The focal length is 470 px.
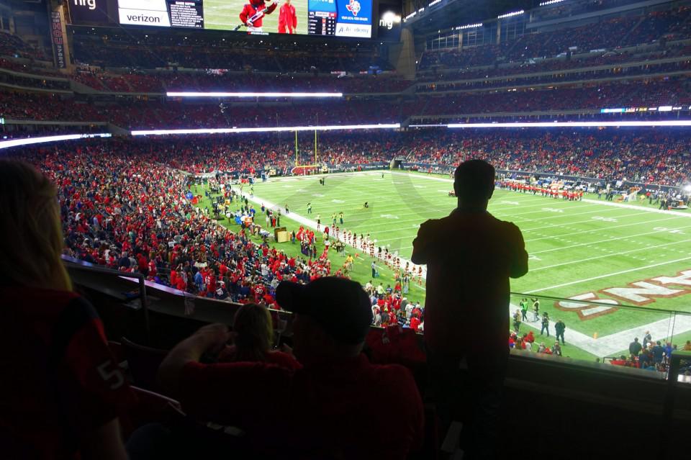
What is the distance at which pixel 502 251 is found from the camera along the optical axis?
8.47 feet

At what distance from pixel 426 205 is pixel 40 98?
34513 mm

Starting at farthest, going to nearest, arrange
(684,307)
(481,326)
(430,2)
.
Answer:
(430,2)
(684,307)
(481,326)

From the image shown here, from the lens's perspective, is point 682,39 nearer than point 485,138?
Yes

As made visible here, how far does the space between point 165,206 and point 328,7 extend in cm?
3994

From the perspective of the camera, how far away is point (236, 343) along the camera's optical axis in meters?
2.29

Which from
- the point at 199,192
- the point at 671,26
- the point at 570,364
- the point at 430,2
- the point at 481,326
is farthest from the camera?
the point at 430,2

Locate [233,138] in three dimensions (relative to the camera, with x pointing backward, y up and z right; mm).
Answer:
(-61125, 11875, -14540)

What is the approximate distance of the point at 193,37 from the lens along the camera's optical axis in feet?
191

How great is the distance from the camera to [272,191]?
41.0 meters

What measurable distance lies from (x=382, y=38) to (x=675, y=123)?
38.2m

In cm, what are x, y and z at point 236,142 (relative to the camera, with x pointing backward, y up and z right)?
(-6028, 1116, -1397)

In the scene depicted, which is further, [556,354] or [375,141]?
[375,141]

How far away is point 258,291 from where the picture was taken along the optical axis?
33.7 feet

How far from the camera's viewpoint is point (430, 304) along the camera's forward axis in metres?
2.76

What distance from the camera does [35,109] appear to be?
37125 mm

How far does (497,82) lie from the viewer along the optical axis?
61.6m

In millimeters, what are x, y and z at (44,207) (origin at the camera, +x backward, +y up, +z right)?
(-1344, 64, -860)

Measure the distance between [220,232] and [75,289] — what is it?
1967 centimetres

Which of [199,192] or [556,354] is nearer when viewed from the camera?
[556,354]

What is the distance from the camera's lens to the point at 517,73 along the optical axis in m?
58.8

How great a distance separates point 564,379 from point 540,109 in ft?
189

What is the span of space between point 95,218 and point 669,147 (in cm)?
4746
